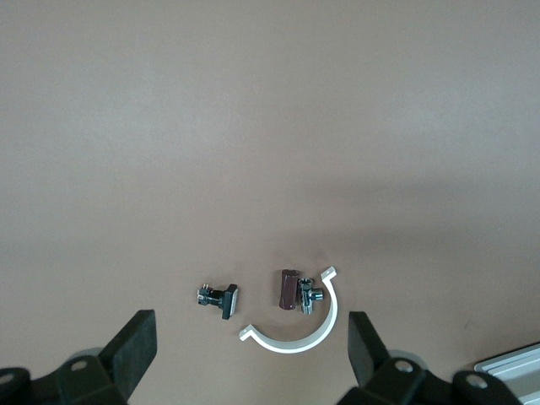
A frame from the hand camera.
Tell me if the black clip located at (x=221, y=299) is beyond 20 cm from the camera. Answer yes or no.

yes

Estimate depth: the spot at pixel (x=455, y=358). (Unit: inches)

From the lens, the spot at pixel (x=455, y=358) is about 23 in away.

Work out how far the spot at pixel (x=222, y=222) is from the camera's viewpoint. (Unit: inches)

From the viewpoint of this photo, the spot at pixel (x=222, y=222) is 21 in away.

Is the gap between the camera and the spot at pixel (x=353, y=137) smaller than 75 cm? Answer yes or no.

yes

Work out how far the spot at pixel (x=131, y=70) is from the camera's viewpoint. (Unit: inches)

Seen from the camera, the spot at pixel (x=131, y=70) lies at a depth of 19 in.

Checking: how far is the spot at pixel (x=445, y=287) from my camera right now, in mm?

The camera is separated from the spot at pixel (x=445, y=287) by 566 mm.

